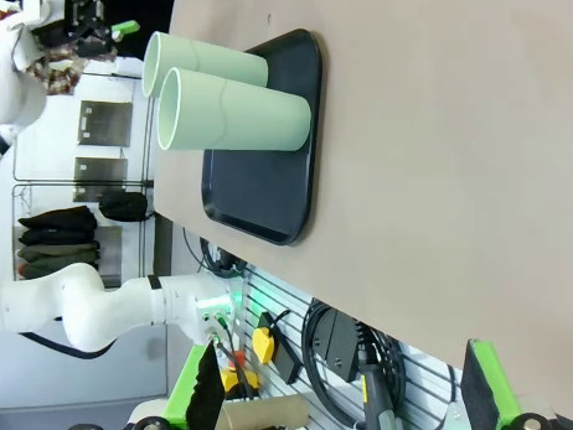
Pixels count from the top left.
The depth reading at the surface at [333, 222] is 18.5 inches.
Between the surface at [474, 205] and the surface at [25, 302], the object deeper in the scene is the surface at [25, 302].
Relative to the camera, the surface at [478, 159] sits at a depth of 12.4 inches.
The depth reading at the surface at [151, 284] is 38.7 inches.
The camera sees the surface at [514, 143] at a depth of 11.3 inches.
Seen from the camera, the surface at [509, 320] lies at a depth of 11.3 inches.
